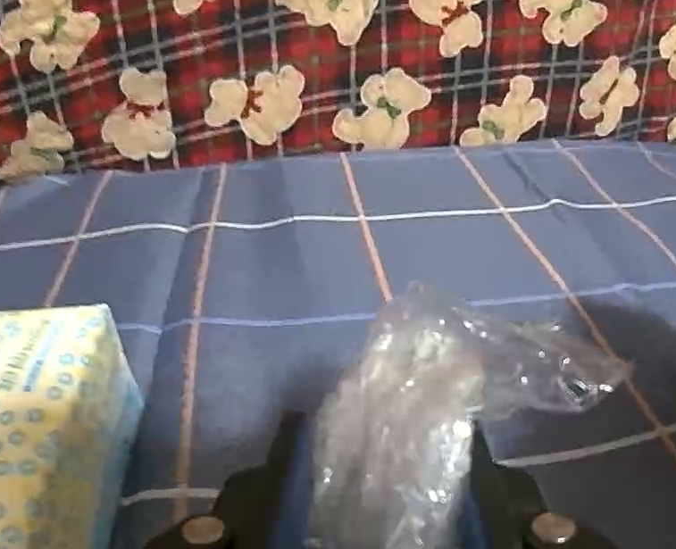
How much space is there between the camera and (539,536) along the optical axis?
7.1cm

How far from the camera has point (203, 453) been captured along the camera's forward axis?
183mm

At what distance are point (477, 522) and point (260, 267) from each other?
0.218 metres

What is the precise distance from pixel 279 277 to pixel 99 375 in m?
0.129

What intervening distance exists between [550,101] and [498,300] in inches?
9.76

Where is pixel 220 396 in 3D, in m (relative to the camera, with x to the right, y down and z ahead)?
(-0.047, 0.047, 0.207)

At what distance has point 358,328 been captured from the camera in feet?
0.794

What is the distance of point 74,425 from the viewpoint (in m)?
0.139

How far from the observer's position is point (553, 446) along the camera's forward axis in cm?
18.1

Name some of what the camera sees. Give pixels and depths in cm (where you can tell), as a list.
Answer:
- crumpled clear plastic bag (413, 419)
- blue checked sheet (572, 232): 30.9 cm

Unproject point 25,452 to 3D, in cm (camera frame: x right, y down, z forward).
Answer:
(-8.2, 4.5, 11.9)

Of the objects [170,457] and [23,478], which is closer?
[23,478]

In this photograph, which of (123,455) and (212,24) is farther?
(212,24)

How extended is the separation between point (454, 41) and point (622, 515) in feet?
1.139

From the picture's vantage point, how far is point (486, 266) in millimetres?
282

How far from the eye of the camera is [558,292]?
0.260 m

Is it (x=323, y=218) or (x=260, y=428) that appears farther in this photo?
(x=323, y=218)

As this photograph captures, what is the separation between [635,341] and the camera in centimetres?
22.7
